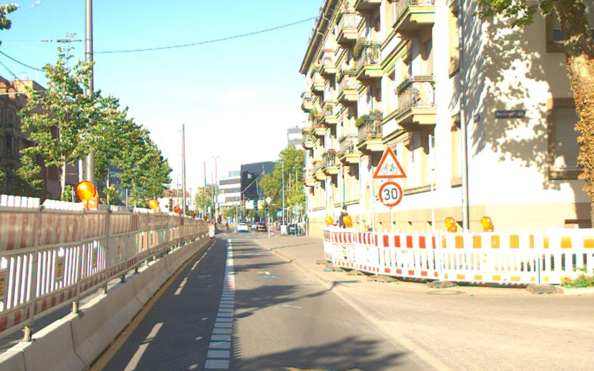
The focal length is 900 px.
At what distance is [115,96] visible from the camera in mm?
34654

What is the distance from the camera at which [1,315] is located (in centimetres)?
606

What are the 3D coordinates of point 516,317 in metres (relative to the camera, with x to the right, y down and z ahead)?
(3.19, 1.84, 13.16)

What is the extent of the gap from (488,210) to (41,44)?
15.6 meters

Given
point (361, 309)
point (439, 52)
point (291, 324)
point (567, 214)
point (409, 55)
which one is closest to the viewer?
point (291, 324)

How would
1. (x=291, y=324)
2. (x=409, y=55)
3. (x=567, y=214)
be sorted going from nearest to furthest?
1. (x=291, y=324)
2. (x=567, y=214)
3. (x=409, y=55)

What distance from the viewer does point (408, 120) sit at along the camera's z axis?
3096 cm

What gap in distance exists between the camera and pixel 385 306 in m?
15.4

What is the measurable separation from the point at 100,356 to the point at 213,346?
170cm

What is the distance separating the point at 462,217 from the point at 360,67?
17.0 m

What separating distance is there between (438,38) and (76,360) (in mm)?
22653

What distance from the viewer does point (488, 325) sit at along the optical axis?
12.5 m

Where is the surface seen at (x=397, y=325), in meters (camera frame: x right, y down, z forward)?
(1.45, 1.92, 12.95)

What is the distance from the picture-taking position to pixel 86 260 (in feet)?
31.4

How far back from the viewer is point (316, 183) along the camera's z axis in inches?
3023

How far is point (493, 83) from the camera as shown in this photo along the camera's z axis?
78.5 ft

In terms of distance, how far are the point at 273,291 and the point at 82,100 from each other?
354 inches

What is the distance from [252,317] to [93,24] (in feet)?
60.4

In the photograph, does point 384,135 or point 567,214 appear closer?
point 567,214

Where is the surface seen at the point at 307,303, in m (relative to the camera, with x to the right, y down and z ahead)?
(0.19, 2.08, 16.54)

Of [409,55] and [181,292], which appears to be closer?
[181,292]

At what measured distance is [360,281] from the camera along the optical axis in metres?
20.0

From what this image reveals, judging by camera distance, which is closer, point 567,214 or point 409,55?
point 567,214
